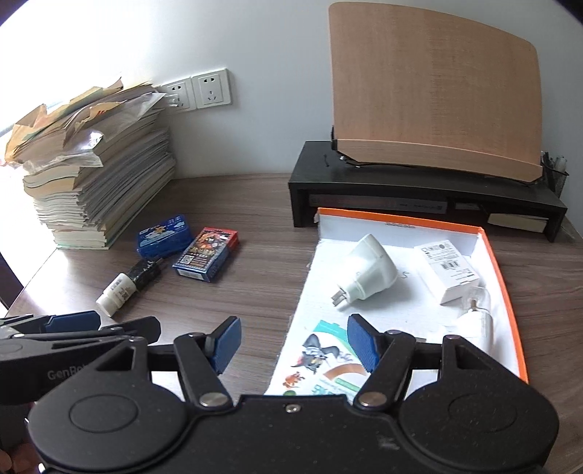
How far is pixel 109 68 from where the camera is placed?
17.92 inches

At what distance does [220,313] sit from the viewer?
0.30 metres

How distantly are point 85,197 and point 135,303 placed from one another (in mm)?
219

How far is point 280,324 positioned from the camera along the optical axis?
28.6 cm

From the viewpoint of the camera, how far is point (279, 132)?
53.4 centimetres

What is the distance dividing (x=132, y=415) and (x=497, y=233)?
0.50m

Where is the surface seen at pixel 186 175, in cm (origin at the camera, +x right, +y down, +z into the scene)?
(-27.6, -20.4, 63.8)

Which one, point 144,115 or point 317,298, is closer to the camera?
point 317,298

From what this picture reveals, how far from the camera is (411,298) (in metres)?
0.29

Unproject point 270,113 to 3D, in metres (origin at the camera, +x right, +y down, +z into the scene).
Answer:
(-0.048, -0.295, 0.511)

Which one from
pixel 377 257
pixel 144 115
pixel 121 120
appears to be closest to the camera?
pixel 377 257

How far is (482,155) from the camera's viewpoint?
1.101ft

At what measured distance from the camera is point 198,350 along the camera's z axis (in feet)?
0.27

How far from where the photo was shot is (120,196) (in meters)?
0.45

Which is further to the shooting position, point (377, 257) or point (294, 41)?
point (294, 41)

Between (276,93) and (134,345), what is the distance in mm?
539

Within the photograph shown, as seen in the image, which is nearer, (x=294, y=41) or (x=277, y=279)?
(x=277, y=279)

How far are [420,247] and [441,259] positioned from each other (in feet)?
0.10

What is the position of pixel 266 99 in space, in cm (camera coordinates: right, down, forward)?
(-5.7, -32.0, 49.2)

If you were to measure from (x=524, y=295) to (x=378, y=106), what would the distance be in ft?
1.14

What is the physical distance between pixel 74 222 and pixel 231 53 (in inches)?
17.73

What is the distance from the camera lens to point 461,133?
0.34 metres

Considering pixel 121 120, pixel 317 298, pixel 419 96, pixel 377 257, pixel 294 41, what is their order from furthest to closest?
pixel 294 41 > pixel 121 120 > pixel 419 96 > pixel 317 298 > pixel 377 257
